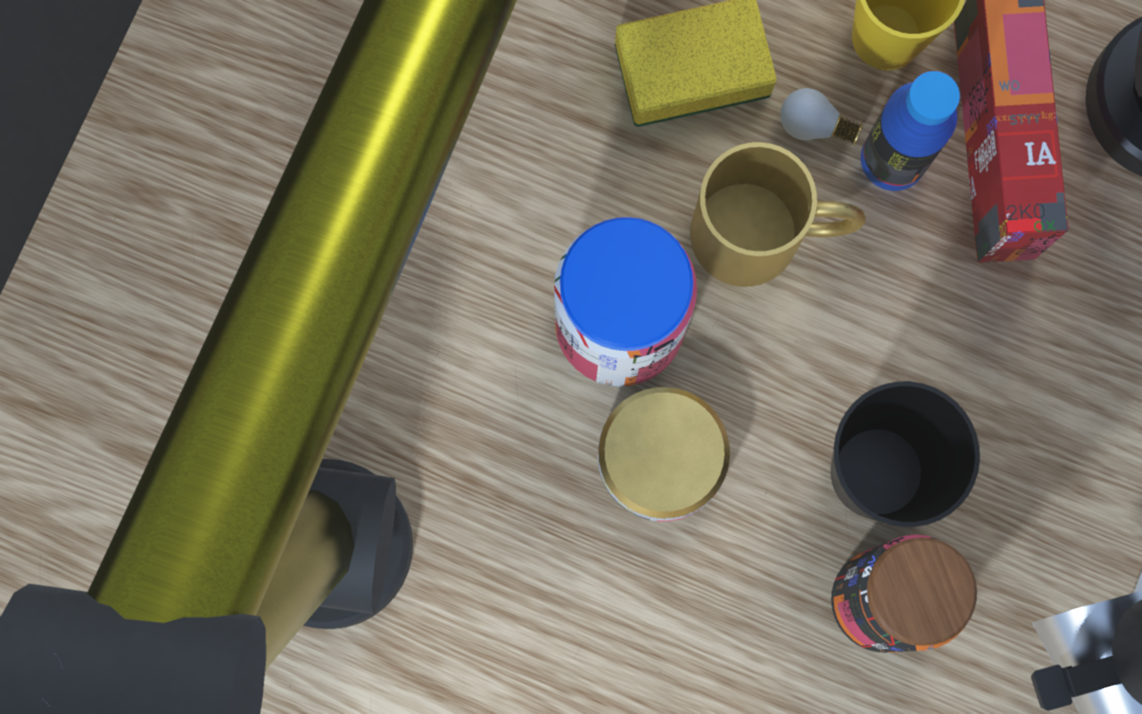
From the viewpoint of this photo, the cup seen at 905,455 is 1.3 metres away.
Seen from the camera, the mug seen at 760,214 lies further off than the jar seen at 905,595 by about 0.2 metres.
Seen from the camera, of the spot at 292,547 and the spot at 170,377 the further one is the spot at 170,377.
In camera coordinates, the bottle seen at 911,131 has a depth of 1.2 metres.
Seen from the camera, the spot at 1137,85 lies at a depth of 1.2 metres.
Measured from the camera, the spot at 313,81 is 1.3 metres away.
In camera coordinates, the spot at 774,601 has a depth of 1.3 metres.
